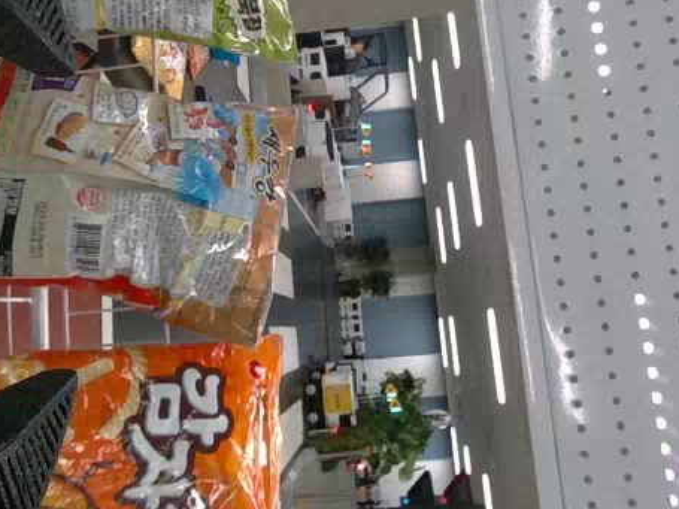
Q1. What's the z-distance of the spot at pixel [678, 52] from the camera? Round it.
A1. Estimated at 42 cm.

Q2. Please report the distance between the lens and the spot at pixel [91, 239]. Round it.
A2. Around 33 cm.

Q3. Estimate how far from the lens the spot at pixel [660, 124] is. Round it.
A3. The depth is 41 cm.

Q4. Depth of the spot at pixel [202, 429] from the viewer? Round it.
A4. 36 cm from the camera.

Q5. How far away does the spot at pixel [97, 469] sit from the point where this was shot? Round it.
A5. It's about 33 cm away.

Q6. Say the depth of the spot at pixel [12, 91]. Round it.
A6. The camera is 35 cm from the spot at pixel [12, 91].

Q7. Find the depth of the spot at pixel [111, 211]. Round it.
A7. Maybe 34 cm.

Q8. How much is the distance from the spot at pixel [202, 429] to the spot at pixel [678, 52]? Round it.
A8. I get 41 cm.

